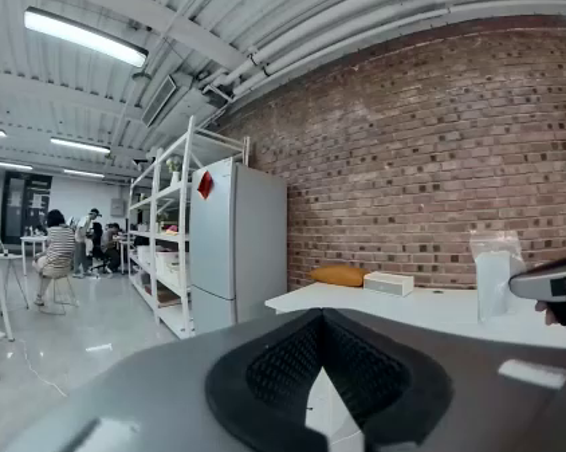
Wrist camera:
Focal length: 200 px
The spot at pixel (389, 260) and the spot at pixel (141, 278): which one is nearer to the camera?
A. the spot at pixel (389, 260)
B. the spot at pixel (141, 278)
A.
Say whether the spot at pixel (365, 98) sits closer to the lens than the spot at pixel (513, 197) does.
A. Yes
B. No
B.
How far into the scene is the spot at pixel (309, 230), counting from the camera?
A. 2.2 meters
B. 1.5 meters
B.
